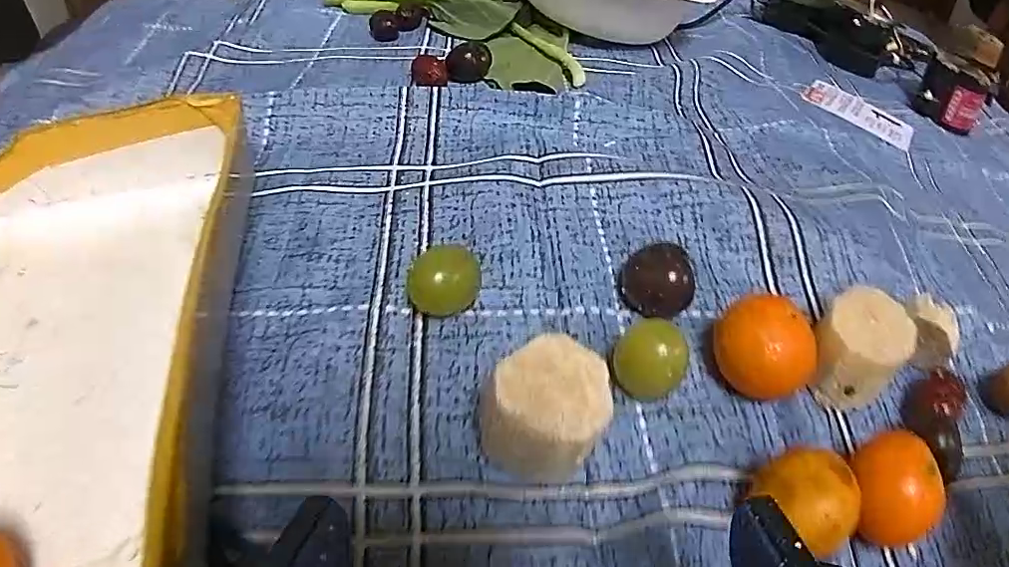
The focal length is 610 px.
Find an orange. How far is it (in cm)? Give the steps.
Pixel: (762, 340)
Edge pixels: (751, 293), (777, 397)
Span in pixels = √((777 - 751)² + (397 - 293)²) = 107 px
True span ≈ 3.5 cm
Depth = focal length · true span / span in pixels = 610 · 3.5 / 107 = 20.0 cm
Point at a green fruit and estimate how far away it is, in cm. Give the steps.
Pixel: (651, 354)
Edge pixels: (623, 390), (677, 329)
Span in pixels = √((677 - 623)² + (390 - 329)²) = 81 px
True span ≈ 2.5 cm
Depth = focal length · true span / span in pixels = 610 · 2.5 / 81 = 18.8 cm
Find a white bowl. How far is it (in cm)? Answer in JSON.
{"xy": [634, 12], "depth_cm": 34.2}
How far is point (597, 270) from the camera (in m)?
0.231
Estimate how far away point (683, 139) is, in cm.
30.4
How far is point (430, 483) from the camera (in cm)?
16.8
